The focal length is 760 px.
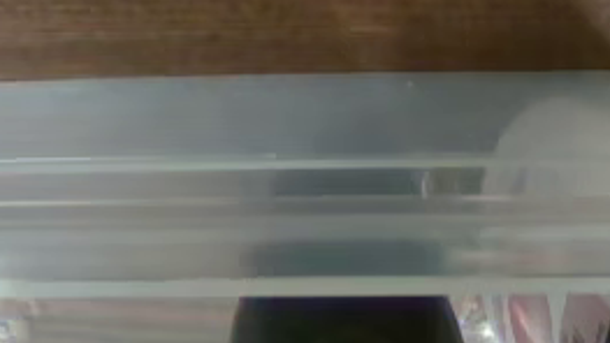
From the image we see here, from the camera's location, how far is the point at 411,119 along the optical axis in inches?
6.08

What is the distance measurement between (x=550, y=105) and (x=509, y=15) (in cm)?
2.0

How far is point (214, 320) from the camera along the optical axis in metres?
0.177

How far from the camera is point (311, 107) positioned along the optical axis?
0.512 ft

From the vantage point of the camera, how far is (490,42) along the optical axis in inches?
5.97

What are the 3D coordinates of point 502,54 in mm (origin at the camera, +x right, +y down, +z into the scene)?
(40, -24, 153)

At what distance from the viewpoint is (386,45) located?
15.3 centimetres

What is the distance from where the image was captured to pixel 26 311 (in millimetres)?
179

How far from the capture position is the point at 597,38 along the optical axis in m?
0.150

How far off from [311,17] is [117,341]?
0.090 meters

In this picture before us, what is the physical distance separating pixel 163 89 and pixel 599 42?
0.090 meters

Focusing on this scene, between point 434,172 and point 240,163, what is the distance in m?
0.041

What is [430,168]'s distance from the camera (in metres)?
0.155

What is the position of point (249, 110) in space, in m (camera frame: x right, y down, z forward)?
(-0.012, -0.013, 0.158)

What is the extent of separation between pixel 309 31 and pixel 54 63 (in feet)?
0.178

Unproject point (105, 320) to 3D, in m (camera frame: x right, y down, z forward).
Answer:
(-0.047, 0.035, 0.178)

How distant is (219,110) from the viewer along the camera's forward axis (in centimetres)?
15.8
